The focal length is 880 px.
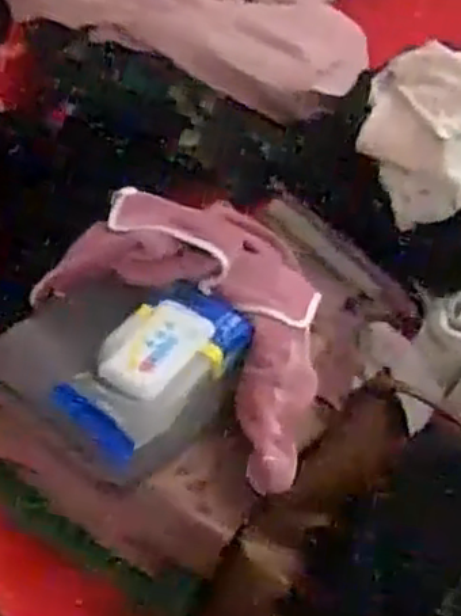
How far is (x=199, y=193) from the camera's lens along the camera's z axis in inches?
47.98

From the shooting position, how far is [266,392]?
800 millimetres

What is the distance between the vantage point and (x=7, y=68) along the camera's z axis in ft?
4.25

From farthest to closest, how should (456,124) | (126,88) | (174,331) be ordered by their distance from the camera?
(126,88) > (456,124) > (174,331)

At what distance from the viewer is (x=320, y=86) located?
3.998 feet

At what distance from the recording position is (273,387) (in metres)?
0.81

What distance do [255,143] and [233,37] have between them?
0.16 metres

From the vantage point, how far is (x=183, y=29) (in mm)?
1253

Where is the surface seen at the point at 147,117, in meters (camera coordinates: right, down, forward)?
(-0.114, -0.261, 1.240)

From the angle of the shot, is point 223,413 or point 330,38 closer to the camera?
point 223,413

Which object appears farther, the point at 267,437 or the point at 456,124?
the point at 456,124

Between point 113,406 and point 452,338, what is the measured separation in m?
0.42

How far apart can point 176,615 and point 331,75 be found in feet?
2.48

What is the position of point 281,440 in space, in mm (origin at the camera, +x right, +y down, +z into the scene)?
(47, 123, 809)

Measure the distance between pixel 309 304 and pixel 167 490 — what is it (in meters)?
0.23

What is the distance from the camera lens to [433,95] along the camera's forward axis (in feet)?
3.18

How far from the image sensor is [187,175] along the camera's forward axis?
1.22 meters

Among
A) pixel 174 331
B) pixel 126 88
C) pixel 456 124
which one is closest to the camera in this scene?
pixel 174 331

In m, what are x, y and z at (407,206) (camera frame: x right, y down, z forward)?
(0.196, -0.111, 0.974)

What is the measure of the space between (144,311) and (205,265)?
71 millimetres

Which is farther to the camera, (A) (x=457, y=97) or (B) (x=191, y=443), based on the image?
(A) (x=457, y=97)

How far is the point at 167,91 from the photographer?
4.044 ft

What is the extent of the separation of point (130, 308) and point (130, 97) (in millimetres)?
494
